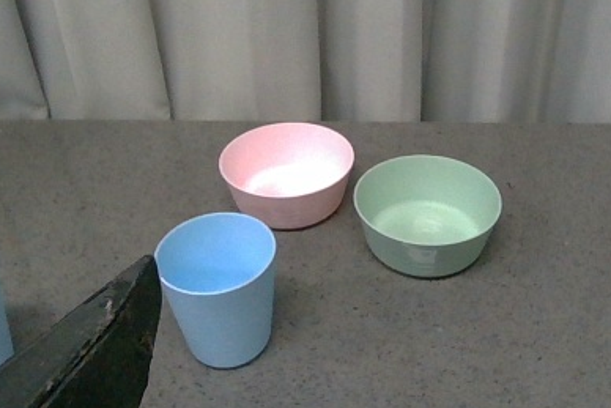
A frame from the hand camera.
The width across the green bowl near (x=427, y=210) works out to 11.2 centimetres.
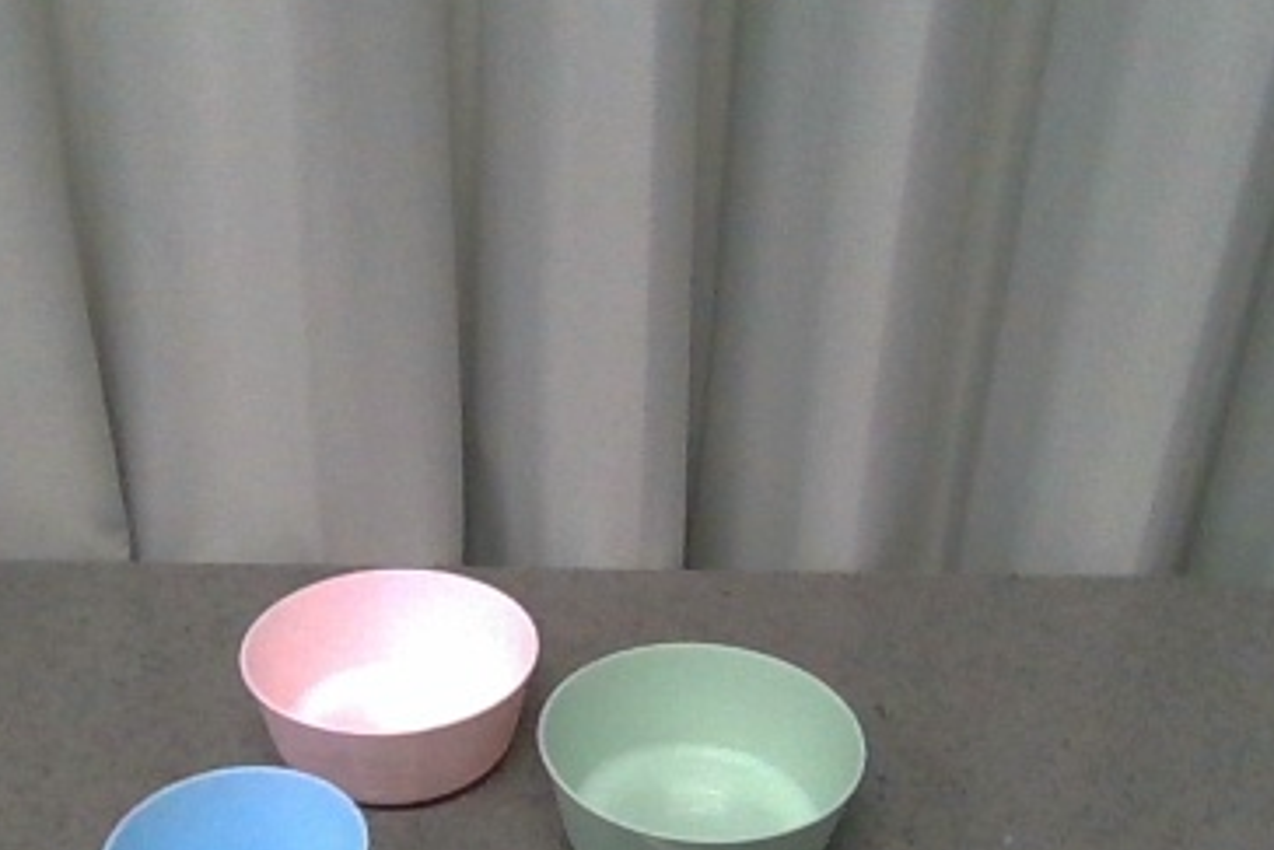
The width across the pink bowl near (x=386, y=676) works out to 11.1 centimetres.
